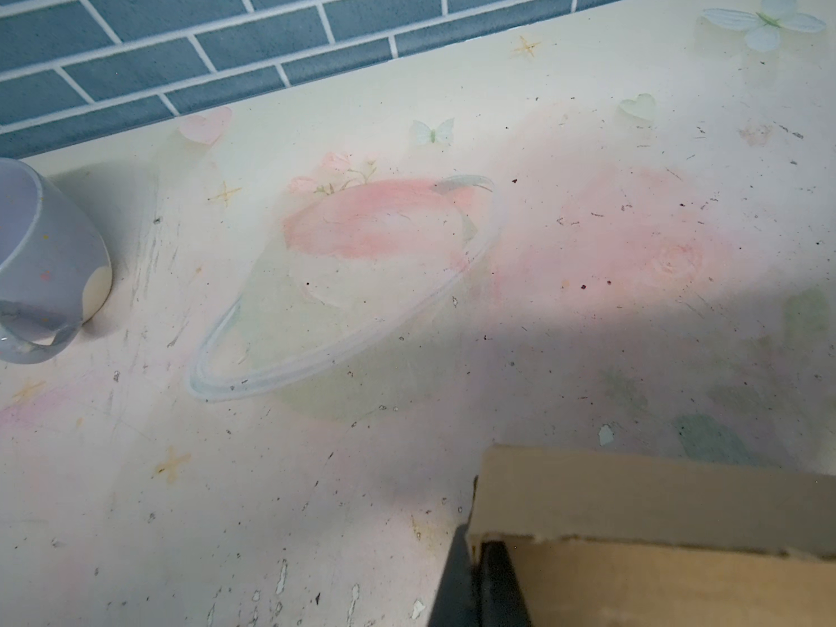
What's the planar correction from the current tool axis to the mug?
A) right by 277 millimetres and up by 13 millimetres
B) left by 277 millimetres and up by 13 millimetres
=> B
Would the hand remain short of the mug following a 80 millimetres forward move along its axis?
A) Yes
B) No
=> A
